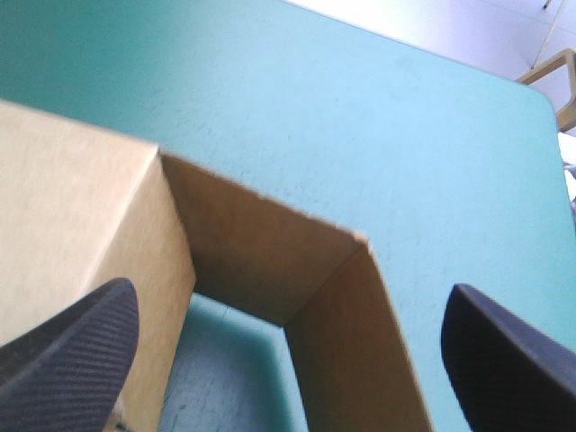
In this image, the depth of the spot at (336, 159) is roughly 48.0 centimetres.
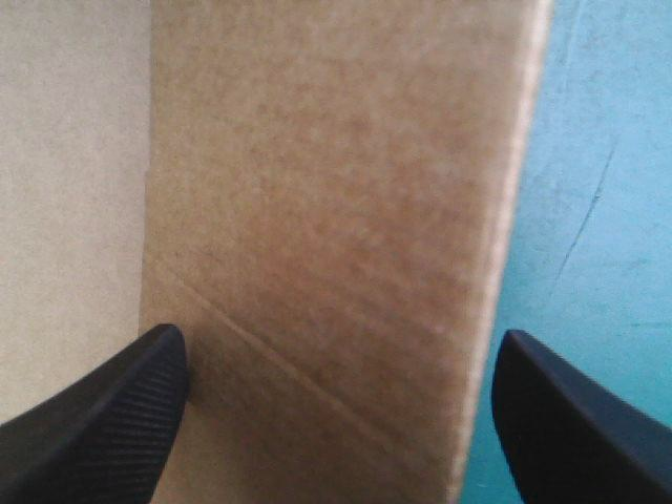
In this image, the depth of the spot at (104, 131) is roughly 17.9 centimetres.
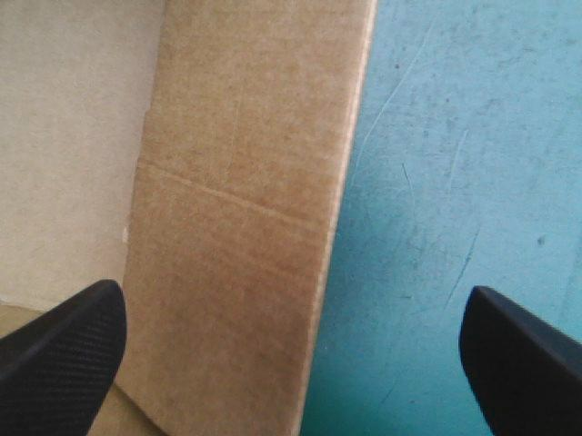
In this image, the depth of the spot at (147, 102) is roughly 24.0 centimetres.
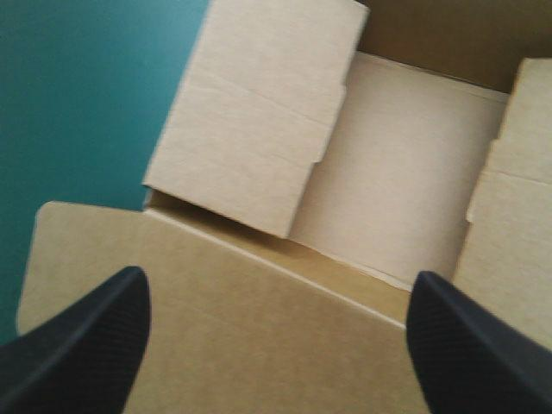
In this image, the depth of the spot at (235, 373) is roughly 27.2 centimetres.
